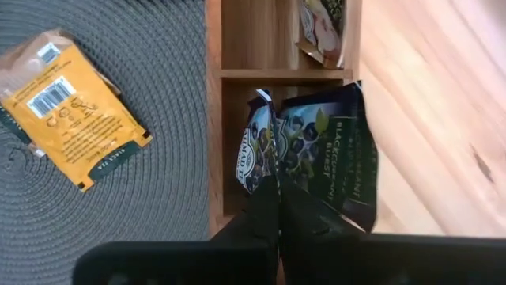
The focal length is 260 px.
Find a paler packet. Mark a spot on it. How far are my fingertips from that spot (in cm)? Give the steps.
Where the fingertips would meet: pixel (275, 187), depth ~ 10.9 cm
Paler packet: pixel (58, 99), depth ~ 16.4 cm
Forward = object depth - fingertip depth = 16.4 - 10.9 = 5.5 cm
Right of the fingertips ~ -13.4 cm
Down from the fingertips ~ -4.7 cm
Distance = sqrt(forward**2 + right**2 + down**2) = sqrt(5.5**2 + (-13.4)**2 + (-4.7)**2) = 15.2 cm
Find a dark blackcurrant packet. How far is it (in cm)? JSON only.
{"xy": [326, 142], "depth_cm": 12.0}
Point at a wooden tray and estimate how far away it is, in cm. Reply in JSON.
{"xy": [255, 59], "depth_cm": 16.7}
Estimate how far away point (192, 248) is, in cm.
3.4
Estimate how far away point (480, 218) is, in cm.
19.2
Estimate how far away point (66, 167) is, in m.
0.18
